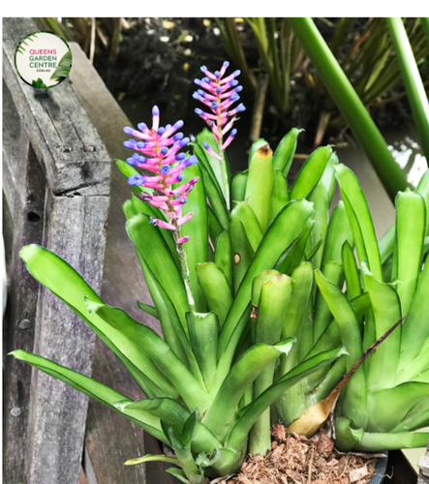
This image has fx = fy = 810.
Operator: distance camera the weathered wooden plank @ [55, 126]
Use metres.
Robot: ~1.04 m
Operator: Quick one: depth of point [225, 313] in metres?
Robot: ~0.87 m
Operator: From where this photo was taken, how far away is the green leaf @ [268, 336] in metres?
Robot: ~0.82 m
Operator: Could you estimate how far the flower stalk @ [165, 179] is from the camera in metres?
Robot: ~0.77 m
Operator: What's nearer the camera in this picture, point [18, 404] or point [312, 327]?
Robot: point [312, 327]
